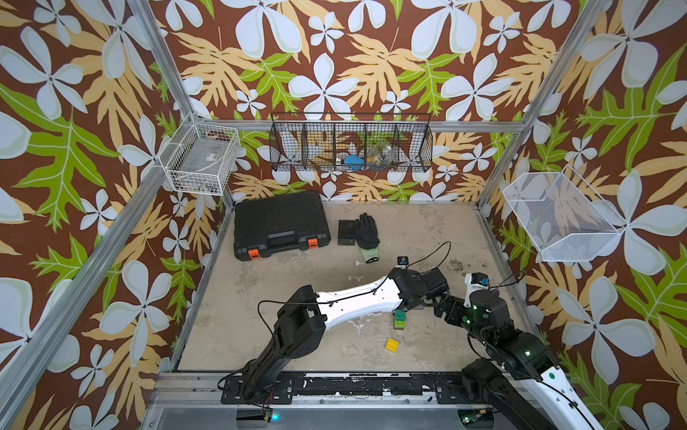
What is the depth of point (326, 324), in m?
0.47
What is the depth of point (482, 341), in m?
0.58
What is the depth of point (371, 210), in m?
1.21
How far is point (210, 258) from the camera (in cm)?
109.5
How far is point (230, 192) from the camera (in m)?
1.22
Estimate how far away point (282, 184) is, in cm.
119.1
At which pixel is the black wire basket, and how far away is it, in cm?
(304, 142), 98.5 cm
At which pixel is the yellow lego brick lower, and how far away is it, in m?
(393, 345), 0.819 m
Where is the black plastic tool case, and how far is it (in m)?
(284, 222), 1.085 m
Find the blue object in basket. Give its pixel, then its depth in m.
(356, 163), 0.954 m
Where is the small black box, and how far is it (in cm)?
(347, 230), 109.3 cm
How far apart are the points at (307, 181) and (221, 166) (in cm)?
43.8
